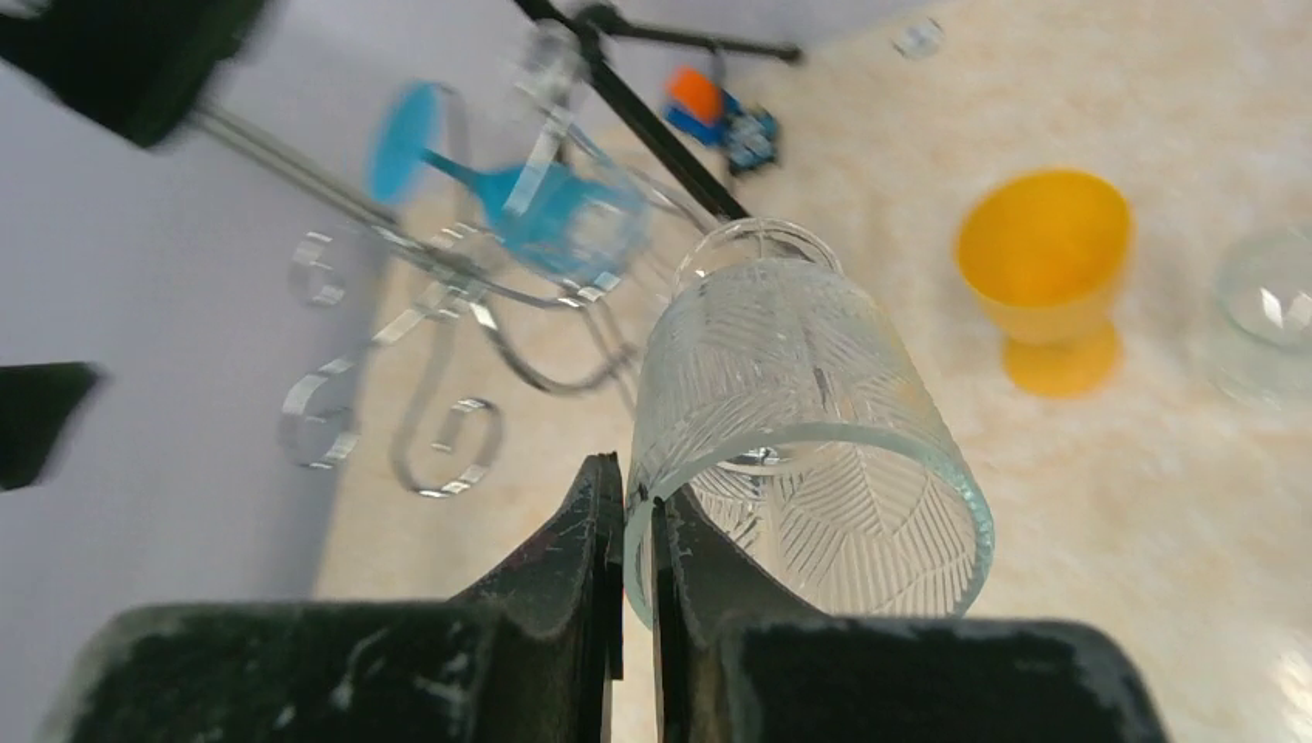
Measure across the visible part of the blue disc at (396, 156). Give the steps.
Real size ≈ 7.4 cm
Edge pixels: (375, 199), (433, 85)
Size in pixels = √((433 − 375)² + (199 − 85)²) = 128 px
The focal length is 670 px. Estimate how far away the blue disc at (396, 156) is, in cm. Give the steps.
Distance = focal length × real size / size in pixels = 670 × 7.4 / 128 = 38.7 cm
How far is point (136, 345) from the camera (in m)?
0.76
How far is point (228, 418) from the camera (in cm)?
83.5
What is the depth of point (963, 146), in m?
0.57
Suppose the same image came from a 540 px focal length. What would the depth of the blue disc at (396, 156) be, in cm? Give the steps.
Distance = focal length × real size / size in pixels = 540 × 7.4 / 128 = 31.2 cm
